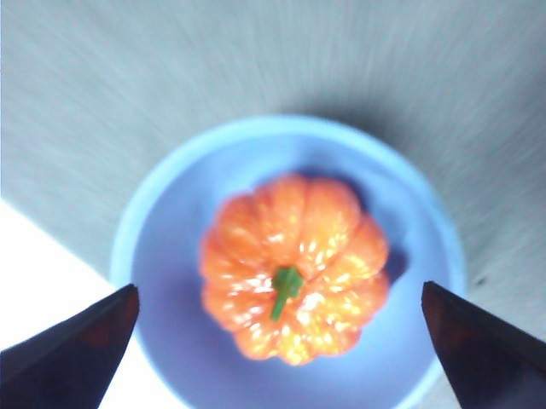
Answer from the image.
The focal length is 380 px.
What's the orange pumpkin at (294, 256)'s width? Use millimetres.
~73 mm

What's the z-distance of the orange pumpkin at (294, 256) from the camera? Use millimetres.
~149 mm

Depth of the blue bowl at (391, 368) from the viewer? Use millimetres.
~173 mm

